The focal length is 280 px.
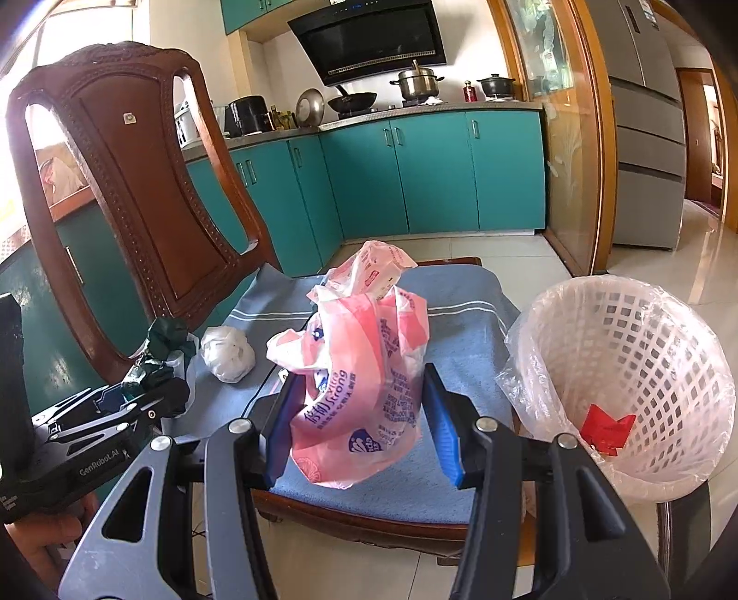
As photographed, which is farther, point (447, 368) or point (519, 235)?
point (519, 235)

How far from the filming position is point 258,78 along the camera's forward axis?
1517 millimetres

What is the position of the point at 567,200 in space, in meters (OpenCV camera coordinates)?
(0.969, -0.478, 1.050)

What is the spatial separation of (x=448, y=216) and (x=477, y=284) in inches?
50.66

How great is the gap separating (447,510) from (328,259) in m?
1.501

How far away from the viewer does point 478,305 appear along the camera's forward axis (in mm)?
350

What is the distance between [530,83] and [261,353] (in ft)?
6.256

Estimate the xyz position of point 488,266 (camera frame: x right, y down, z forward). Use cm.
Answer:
(60.0, -16.4, 129.1)

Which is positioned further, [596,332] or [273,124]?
[273,124]

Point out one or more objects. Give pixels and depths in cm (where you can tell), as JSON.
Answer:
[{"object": "clear liner", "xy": [646, 369]}, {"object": "knotted white plastic bag", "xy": [229, 353], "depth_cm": 31.8}, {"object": "pink printed plastic bag", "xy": [360, 383], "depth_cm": 9.3}]

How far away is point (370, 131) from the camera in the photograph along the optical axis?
137.5 centimetres

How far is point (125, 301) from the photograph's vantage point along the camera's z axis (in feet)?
1.610

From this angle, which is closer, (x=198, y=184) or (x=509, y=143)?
(x=198, y=184)

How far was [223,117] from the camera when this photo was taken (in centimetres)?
83.8

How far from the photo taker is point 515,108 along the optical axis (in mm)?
1081

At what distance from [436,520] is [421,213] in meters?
1.599

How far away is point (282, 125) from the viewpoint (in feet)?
5.237

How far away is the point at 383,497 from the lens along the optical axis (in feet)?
0.587
